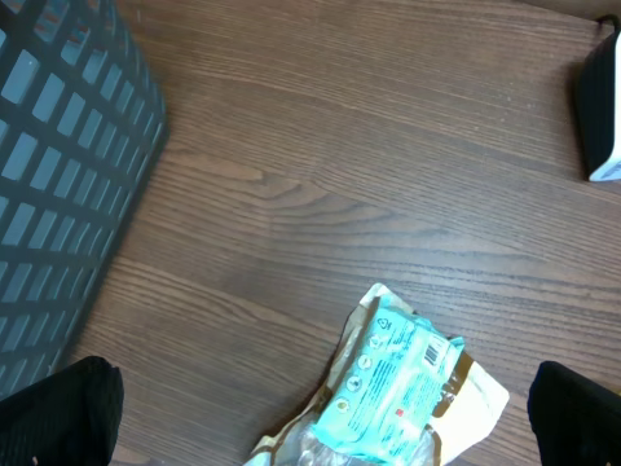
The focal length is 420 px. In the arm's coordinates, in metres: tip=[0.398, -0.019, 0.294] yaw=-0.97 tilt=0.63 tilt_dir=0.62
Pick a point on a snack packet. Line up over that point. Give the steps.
Snack packet: at (409, 401)
Where the gripper would land: (320, 327)
Offset right in the image ≈ 0.071 m
Offset up in the image ≈ -0.056 m
Image right, in the arm's axes = (cos(yaw), sin(yaw)) = (cos(-0.97), sin(-0.97)) = (0.565, -0.825)
Image up, in the arm's axes = (-sin(yaw), cos(yaw)) = (0.825, 0.565)
Move = offset right × image right + offset up × image up = 0.071 × (0.565, -0.825) + (-0.056) × (0.825, 0.565) = (-0.006, -0.090) m
Target = tip + move = (0.398, -0.019) + (-0.006, -0.090) = (0.392, -0.109) m
Length of the move = √((-0.006)² + (-0.090)²) = 0.090 m
Lined up already (within 0.02 m)? 0.090 ≥ 0.02, so no
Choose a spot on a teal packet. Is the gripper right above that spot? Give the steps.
Teal packet: at (374, 418)
Where the gripper would land: (320, 327)
Offset right in the image ≈ 0.042 m
Offset up in the image ≈ -0.069 m
Image right, in the arm's axes = (cos(yaw), sin(yaw)) = (cos(-0.97), sin(-0.97)) = (0.565, -0.825)
Image up, in the arm's axes = (-sin(yaw), cos(yaw)) = (0.825, 0.565)
Move = offset right × image right + offset up × image up = 0.042 × (0.565, -0.825) + (-0.069) × (0.825, 0.565) = (-0.033, -0.074) m
Target = tip + move = (0.398, -0.019) + (-0.033, -0.074) = (0.365, -0.093) m
Length of the move = √((-0.033)² + (-0.074)²) = 0.081 m
Lined up (within 0.02 m)? 0.081 ≥ 0.02, so no
